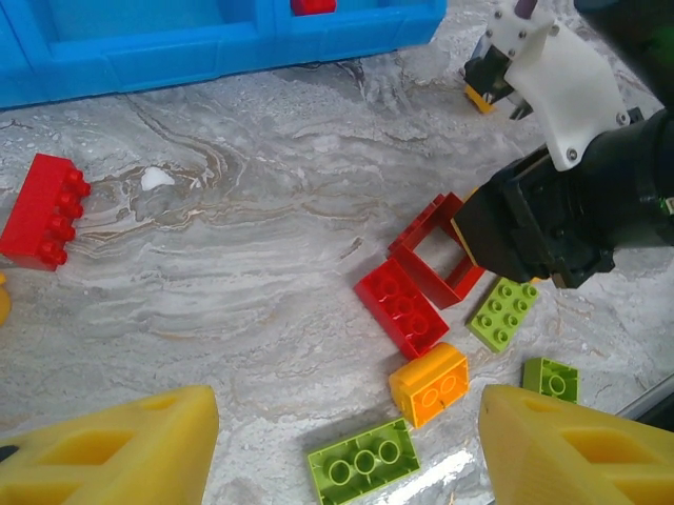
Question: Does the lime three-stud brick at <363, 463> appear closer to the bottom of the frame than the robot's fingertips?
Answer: Yes.

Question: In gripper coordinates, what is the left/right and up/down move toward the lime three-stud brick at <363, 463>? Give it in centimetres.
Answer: 1.0 cm to the right, 14.6 cm down.

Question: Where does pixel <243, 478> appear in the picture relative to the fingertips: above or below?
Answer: Below.

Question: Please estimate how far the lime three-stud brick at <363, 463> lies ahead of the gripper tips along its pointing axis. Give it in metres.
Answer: Approximately 0.098 m.

